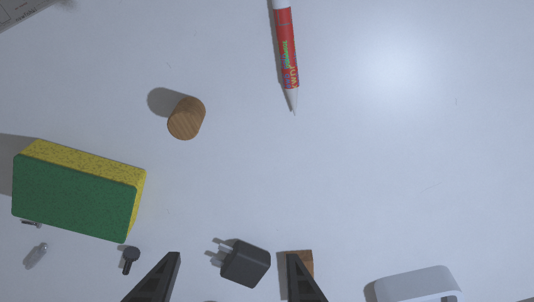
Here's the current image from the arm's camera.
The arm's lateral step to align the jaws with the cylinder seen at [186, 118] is 55 millimeters left.
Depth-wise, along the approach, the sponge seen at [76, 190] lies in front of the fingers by 179 millimeters.
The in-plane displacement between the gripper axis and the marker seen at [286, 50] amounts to 30 millimeters right and 44 millimeters up.
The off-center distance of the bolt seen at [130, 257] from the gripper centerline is 142 millimeters left.
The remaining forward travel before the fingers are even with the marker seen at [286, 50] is 200 millimeters.
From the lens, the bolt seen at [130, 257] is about 410 millimeters away.
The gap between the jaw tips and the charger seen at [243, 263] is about 274 millimeters.
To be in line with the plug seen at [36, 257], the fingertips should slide 256 millimeters left.
